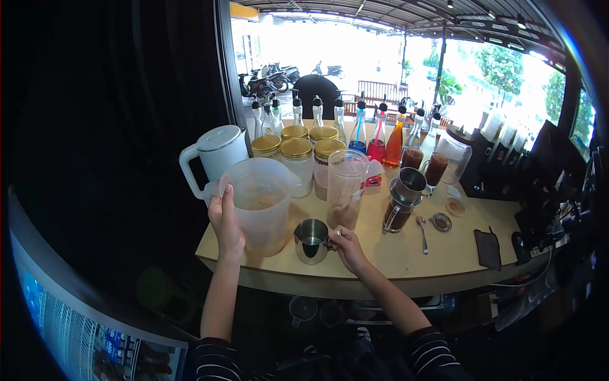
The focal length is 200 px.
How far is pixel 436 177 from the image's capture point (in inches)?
23.84

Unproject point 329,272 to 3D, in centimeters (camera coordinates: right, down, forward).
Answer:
(5.2, 18.7, 45.5)

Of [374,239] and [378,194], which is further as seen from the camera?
[378,194]

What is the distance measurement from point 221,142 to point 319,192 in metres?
0.334

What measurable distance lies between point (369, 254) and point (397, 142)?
0.446m

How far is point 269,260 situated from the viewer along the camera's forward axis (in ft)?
1.541

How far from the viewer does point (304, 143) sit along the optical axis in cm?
51.7

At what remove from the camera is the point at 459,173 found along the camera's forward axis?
0.628 m

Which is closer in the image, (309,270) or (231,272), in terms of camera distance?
(231,272)

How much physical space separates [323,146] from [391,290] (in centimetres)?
40.4

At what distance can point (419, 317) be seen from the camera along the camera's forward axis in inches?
11.55

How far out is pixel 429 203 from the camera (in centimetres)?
57.8

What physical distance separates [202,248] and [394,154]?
73.2 cm

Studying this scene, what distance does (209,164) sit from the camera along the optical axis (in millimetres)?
476

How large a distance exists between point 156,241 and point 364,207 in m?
1.124

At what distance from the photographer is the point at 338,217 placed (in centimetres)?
49.1

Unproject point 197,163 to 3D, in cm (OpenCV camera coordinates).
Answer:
(-30.5, -9.2, 46.9)

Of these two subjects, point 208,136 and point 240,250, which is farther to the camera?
point 208,136

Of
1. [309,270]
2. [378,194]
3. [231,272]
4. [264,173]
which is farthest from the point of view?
[378,194]

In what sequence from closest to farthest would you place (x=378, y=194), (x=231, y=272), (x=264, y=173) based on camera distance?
(x=231, y=272), (x=264, y=173), (x=378, y=194)

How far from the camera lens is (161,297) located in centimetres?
86.9

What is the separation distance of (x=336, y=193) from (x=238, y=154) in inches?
11.01

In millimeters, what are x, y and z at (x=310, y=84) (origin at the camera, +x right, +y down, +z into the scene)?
(12, -720, 1112)
